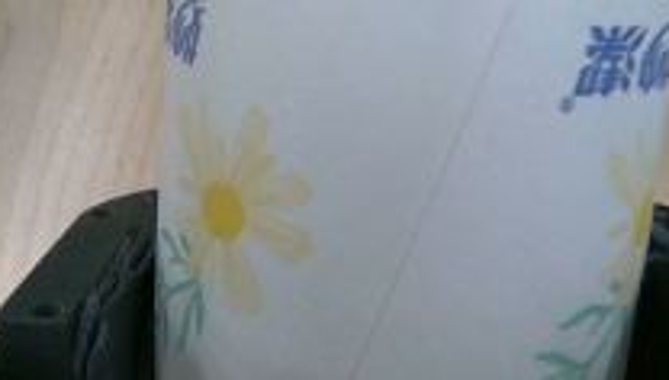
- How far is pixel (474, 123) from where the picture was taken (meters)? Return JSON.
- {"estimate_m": 0.063}
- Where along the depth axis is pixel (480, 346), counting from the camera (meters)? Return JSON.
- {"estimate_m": 0.068}
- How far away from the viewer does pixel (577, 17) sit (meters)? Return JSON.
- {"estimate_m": 0.062}
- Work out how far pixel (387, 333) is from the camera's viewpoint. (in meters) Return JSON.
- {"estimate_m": 0.067}
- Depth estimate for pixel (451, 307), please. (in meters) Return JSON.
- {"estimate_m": 0.066}
